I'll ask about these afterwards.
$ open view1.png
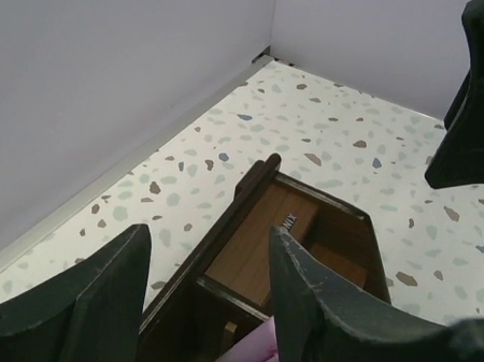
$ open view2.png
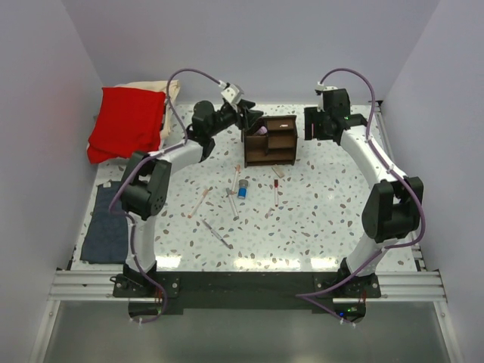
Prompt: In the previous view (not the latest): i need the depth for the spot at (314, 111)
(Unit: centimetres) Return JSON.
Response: {"estimate_cm": 60.0}

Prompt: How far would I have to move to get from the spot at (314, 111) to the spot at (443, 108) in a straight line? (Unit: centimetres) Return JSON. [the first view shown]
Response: {"estimate_cm": 21.5}

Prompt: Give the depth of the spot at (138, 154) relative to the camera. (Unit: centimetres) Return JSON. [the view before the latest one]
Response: {"estimate_cm": 51.6}

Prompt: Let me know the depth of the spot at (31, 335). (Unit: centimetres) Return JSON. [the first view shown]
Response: {"estimate_cm": 6.1}

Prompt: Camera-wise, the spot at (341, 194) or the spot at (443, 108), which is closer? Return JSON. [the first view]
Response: {"estimate": "spot at (341, 194)"}

